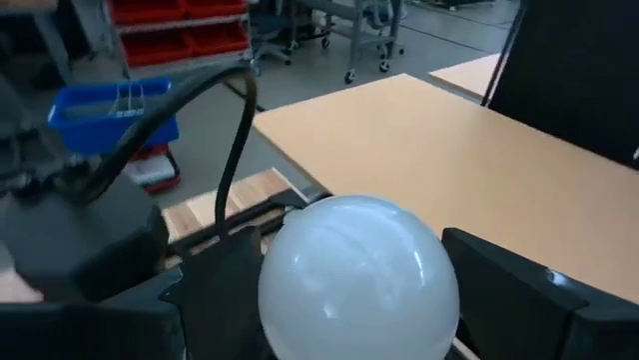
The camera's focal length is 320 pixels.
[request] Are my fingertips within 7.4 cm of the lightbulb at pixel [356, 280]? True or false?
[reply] True.
